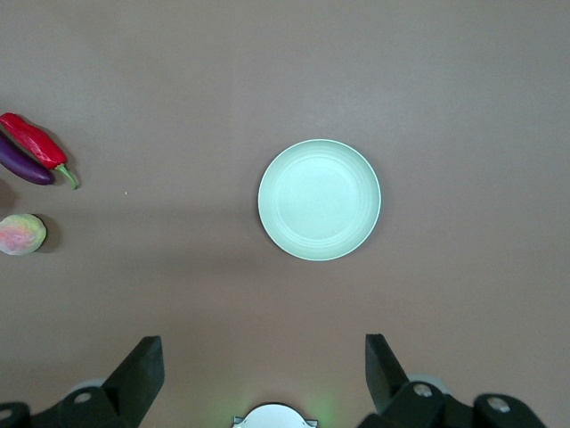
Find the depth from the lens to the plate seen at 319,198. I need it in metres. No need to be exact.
0.65 metres.
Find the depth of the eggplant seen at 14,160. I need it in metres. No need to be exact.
0.61 metres.
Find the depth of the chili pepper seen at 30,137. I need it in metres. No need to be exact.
0.61 metres.
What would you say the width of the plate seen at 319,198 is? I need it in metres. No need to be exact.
0.22 metres.
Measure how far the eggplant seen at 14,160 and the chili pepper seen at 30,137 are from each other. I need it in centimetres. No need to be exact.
5 centimetres.
